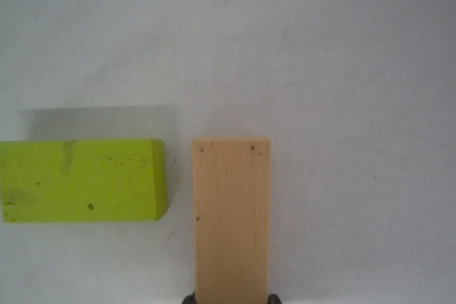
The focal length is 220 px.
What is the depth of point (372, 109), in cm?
8.8
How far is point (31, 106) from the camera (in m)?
0.088
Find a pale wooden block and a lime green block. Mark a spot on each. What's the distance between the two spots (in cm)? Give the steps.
Pale wooden block: pixel (230, 161), depth ≈ 7.9 cm
Lime green block: pixel (98, 180), depth ≈ 7.8 cm
Offset in the image plane ≈ 4.8 cm
Depth offset = 7.9 - 7.8 = 0.1 cm
Straight-line distance = √(offset in the image plane² + depth offset²) = √(4.8² + 0.1²) = 4.8 cm
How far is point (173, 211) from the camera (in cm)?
9.5
